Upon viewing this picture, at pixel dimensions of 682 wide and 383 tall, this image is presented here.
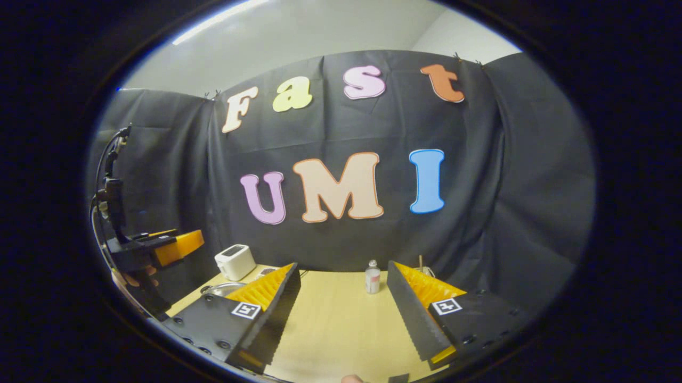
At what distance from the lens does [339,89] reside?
649mm

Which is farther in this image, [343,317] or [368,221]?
[368,221]

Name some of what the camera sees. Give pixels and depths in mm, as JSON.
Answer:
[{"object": "white toaster", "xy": [234, 261], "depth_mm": 708}, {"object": "small bottle", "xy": [372, 277], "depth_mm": 586}]

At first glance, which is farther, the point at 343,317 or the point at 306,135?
the point at 306,135

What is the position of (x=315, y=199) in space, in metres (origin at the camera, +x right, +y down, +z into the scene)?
(-0.113, 0.016, 0.753)

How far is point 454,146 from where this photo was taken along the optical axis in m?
0.61

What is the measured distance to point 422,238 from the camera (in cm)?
71.9

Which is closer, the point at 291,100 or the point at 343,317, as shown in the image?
the point at 343,317

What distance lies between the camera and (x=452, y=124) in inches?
23.21

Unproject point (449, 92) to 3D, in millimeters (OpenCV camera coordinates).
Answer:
(521, -565, 547)

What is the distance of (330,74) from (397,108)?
0.39 m

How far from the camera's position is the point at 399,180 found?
68.2cm

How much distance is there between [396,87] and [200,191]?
1341mm

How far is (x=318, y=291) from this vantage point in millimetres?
655

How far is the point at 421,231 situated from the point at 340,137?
603 millimetres

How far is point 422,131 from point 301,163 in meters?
0.56

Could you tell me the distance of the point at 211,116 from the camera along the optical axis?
846mm

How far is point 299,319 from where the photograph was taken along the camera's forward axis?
0.47 m
